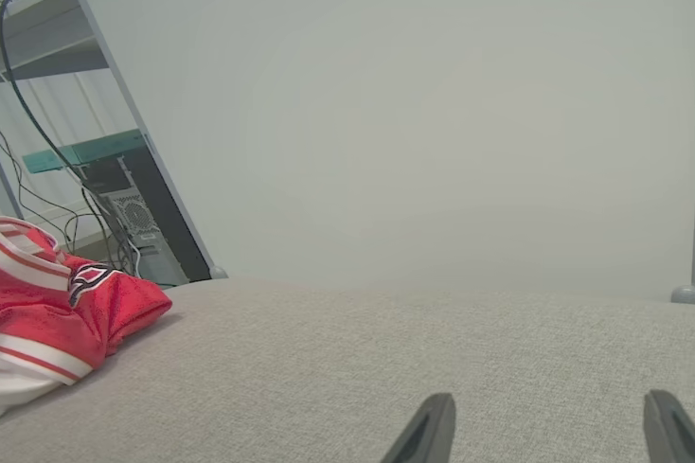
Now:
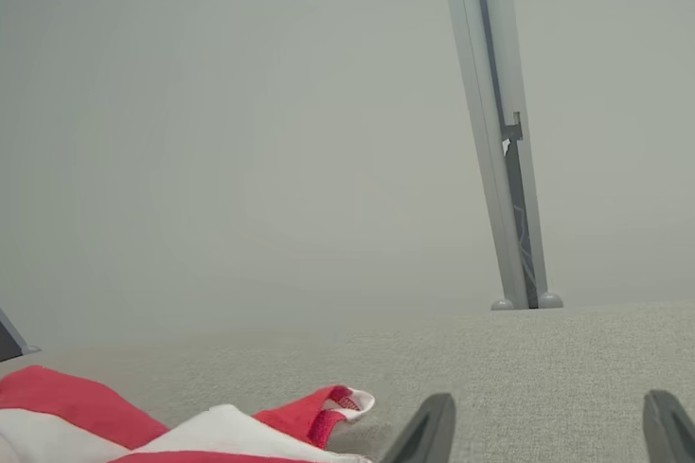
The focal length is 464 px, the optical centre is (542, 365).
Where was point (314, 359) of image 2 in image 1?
[502, 342]
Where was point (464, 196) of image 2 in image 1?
[670, 155]
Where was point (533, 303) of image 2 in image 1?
out of view
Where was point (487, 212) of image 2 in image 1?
[694, 178]
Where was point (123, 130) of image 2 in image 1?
[321, 58]
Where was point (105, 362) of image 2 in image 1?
[277, 302]
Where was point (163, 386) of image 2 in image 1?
[331, 345]
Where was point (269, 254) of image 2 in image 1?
[442, 203]
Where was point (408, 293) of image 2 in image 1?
[579, 263]
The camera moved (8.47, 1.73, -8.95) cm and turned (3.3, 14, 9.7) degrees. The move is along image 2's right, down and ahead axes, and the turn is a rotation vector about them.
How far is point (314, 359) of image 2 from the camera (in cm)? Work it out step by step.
Same point in image 1: (502, 342)
Lens distortion: small
With the camera's turn undone = (502, 342) rotated by (-3.3, -14, -9.7) degrees = (382, 386)
Parallax in x = 382 - 314 = 68 px
Pixels from centre = 382 - 542 = -160 px
Depth = (focal length * move right - pixels from centre * move ahead) / parallax = (464 * 8.47 - (-160) * (-8.95)) / 68 = (3930.08 - 1432) / 68 = 2498.08 / 68 = 36.7 cm
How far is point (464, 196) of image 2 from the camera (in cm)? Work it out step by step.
Same point in image 1: (670, 155)
Lens distortion: small
With the camera's turn undone = (670, 155) rotated by (-3.3, -14, -9.7) degrees = (520, 183)
Parallax in x = 520 - 464 = 56 px
Pixels from centre = 520 - 542 = -22 px
Depth = (focal length * move right - pixels from centre * move ahead) / parallax = (464 * 8.47 - (-22) * (-8.95)) / 56 = (3930.08 - 196.9) / 56 = 3733.18 / 56 = 66.7 cm
